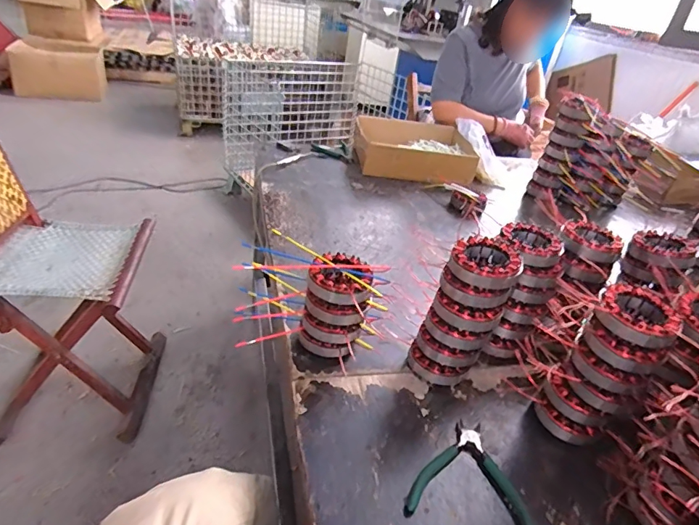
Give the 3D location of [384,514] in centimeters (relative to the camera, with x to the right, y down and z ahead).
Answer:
(3.6, 25.8, 47.4)

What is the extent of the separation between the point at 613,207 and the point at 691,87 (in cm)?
124.5

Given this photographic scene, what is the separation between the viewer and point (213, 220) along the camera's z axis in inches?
73.88

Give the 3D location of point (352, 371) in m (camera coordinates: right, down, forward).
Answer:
(0.004, 0.149, 0.633)

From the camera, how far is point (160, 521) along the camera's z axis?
439mm

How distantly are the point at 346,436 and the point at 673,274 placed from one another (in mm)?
521

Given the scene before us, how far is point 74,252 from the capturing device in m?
1.089

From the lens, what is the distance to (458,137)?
1.384 metres

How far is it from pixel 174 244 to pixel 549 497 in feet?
5.225

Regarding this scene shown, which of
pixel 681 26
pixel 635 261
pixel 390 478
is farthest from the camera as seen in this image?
pixel 681 26

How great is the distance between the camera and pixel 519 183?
1344mm

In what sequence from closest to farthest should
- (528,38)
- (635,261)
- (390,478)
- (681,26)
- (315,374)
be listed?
(390,478), (315,374), (635,261), (528,38), (681,26)

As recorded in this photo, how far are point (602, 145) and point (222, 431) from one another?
1.178 meters

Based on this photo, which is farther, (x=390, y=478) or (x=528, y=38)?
(x=528, y=38)

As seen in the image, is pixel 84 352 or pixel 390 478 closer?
pixel 390 478

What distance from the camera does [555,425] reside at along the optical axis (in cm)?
58.9

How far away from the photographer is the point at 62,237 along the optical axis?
44.28 inches

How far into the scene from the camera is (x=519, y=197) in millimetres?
1311

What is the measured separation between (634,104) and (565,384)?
2309mm

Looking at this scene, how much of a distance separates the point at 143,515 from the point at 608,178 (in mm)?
1255

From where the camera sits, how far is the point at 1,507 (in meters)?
0.970

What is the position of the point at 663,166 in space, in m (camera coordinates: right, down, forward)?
(0.816, -0.250, 1.204)

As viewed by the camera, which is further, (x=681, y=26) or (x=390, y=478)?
(x=681, y=26)
